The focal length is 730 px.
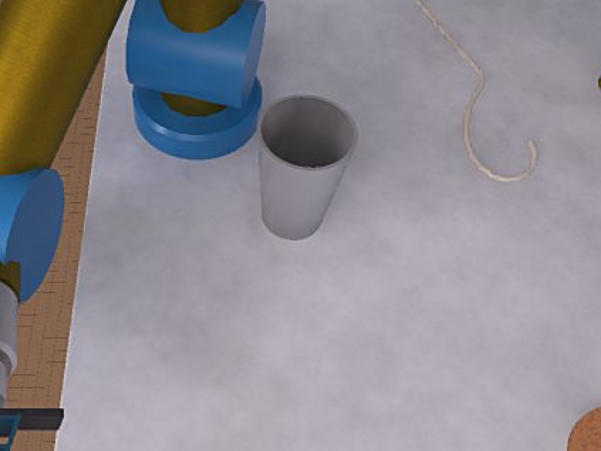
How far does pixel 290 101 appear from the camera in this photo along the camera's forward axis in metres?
0.59

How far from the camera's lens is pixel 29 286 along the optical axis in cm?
49.4

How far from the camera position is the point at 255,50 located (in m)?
0.65

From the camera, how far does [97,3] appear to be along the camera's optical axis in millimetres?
449

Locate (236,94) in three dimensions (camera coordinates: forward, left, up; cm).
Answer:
(62.0, 5.5, 11.2)

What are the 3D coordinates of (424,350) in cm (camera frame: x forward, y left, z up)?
(60.5, -9.8, -10.0)

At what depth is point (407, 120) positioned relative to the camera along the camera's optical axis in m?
0.75

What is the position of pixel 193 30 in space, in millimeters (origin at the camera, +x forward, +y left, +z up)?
(596, 89, 162)

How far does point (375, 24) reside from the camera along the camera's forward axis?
2.707 ft

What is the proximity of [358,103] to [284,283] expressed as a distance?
0.753ft

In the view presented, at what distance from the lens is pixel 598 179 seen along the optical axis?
730 mm

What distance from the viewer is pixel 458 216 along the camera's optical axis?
2.248 feet

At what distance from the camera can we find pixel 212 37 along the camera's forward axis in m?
0.60
